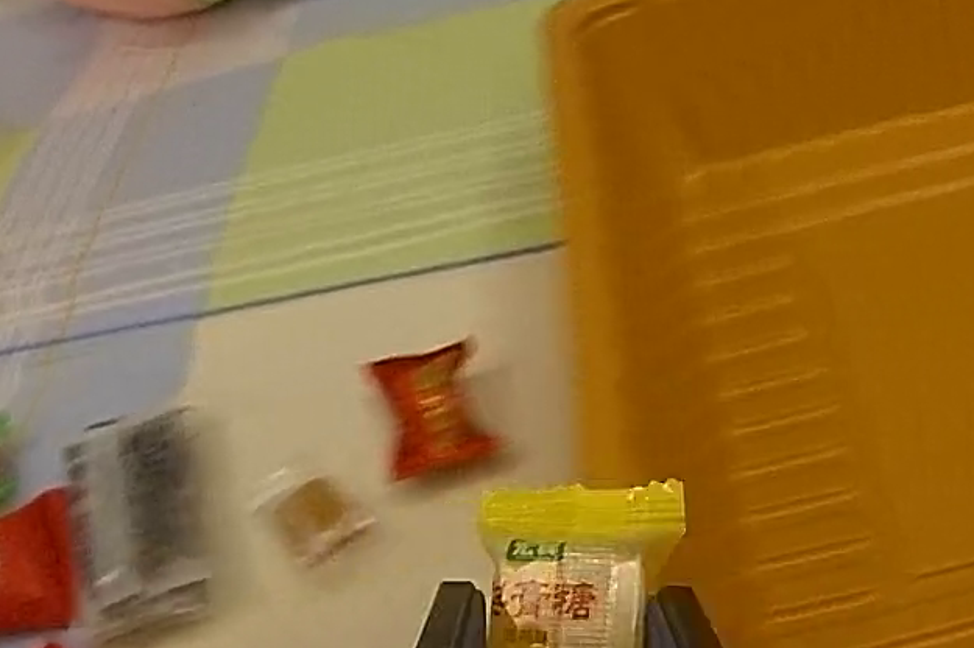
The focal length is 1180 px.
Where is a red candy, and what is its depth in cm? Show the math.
Location: (435, 412)
Opposite edges: (420, 352), (451, 482)
Size in pixels = sqrt((451 - 420)**2 + (482 - 352)**2) = 134 px
Physical size ~ 4.0 cm
Distance = focal length * physical size / size in pixels = 1180 * 4.0 / 134 = 35.2 cm
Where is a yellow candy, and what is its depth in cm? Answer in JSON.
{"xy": [577, 611], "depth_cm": 14.1}
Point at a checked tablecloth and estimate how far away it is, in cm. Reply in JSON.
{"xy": [190, 193], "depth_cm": 48.8}
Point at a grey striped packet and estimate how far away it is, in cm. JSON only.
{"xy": [139, 514], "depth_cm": 33.6}
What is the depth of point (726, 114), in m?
0.389
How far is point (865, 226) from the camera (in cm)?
36.1
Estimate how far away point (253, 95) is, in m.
0.534
